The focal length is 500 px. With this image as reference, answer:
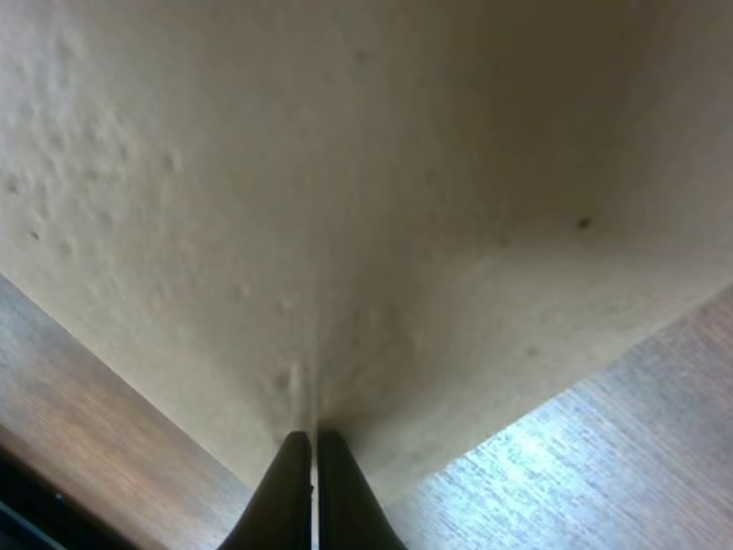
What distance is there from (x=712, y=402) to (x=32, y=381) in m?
0.302

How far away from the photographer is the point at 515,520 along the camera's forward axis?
0.730 feet

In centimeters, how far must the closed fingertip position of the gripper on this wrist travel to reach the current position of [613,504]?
17.1

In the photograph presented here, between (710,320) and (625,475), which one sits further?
(625,475)

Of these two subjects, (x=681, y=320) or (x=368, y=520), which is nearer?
(x=368, y=520)

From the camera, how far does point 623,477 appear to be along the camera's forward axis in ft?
0.677

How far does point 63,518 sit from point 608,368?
29.4cm

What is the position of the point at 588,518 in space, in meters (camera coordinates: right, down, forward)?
(0.092, 0.102, 0.216)

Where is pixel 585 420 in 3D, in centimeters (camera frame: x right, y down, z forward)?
(8.4, 5.6, 20.0)

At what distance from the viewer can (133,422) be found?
9.49 inches

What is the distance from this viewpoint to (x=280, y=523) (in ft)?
0.198

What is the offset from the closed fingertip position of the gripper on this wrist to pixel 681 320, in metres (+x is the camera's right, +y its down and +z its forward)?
(0.117, -0.019, 0.085)

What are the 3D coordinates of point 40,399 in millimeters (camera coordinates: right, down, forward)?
(-173, 66, 246)

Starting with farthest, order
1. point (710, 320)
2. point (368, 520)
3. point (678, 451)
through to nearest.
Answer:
point (678, 451) > point (710, 320) > point (368, 520)

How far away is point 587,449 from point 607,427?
0.013 metres

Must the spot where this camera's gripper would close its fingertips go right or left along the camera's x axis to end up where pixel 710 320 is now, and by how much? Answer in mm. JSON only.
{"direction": "right", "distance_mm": 125}

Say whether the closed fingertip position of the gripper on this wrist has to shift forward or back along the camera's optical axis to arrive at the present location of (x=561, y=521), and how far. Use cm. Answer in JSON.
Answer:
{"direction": "forward", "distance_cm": 12.5}

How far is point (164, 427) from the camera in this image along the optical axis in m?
0.238

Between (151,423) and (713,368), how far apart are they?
23.8 cm

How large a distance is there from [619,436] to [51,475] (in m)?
0.290

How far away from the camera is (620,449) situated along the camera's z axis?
0.663 ft

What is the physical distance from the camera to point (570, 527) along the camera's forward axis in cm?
21.9

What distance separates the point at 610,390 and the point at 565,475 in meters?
0.044

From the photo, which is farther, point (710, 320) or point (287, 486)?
point (710, 320)

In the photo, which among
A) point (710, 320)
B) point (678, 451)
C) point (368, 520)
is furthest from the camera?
point (678, 451)

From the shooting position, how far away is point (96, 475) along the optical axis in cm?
26.0

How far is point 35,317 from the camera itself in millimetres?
226
